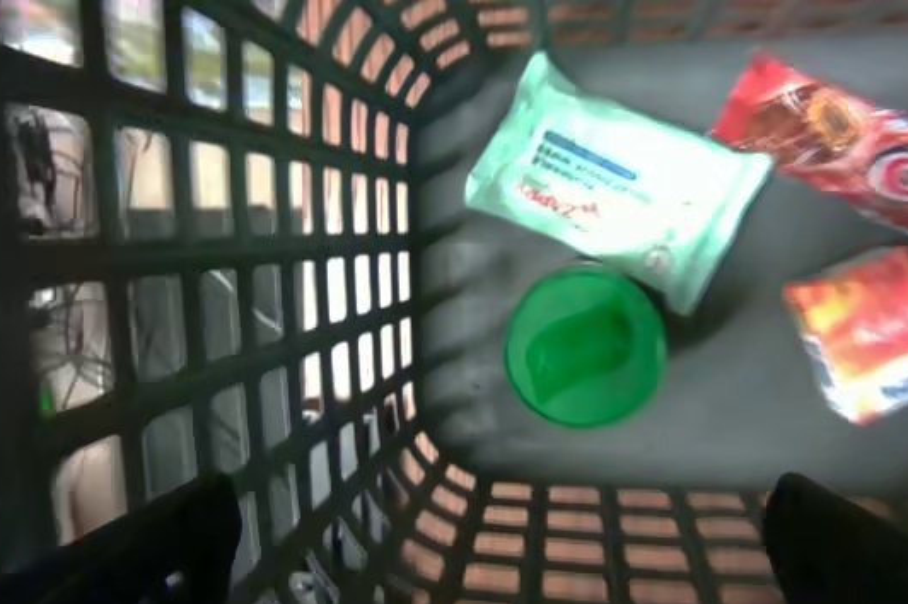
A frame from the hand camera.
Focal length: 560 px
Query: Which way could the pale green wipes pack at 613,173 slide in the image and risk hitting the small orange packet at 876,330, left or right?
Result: right
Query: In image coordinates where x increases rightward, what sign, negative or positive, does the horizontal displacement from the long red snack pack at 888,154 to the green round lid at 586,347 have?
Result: negative
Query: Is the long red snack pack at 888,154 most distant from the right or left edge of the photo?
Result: left
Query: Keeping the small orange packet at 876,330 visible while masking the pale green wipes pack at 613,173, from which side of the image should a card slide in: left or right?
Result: left
